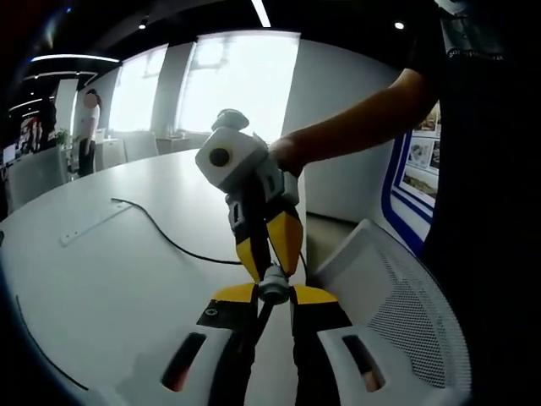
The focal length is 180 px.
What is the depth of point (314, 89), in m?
1.927
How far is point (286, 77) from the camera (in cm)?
200.1
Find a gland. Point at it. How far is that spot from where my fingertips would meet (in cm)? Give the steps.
Where the fingertips would meet: at (278, 288), depth: about 11.6 cm
Gland: at (273, 283), depth: about 10.6 cm
Ahead = object depth - fingertip depth = 10.6 - 11.6 = -1.0 cm
Right of the fingertips: about -0.4 cm
Down from the fingertips: about -0.8 cm
Straight-line distance = sqrt(ahead^2 + right^2 + down^2) = sqrt((-1.0)^2 + (-0.4)^2 + (-0.8)^2) = 1.3 cm
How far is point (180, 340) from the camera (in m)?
0.047
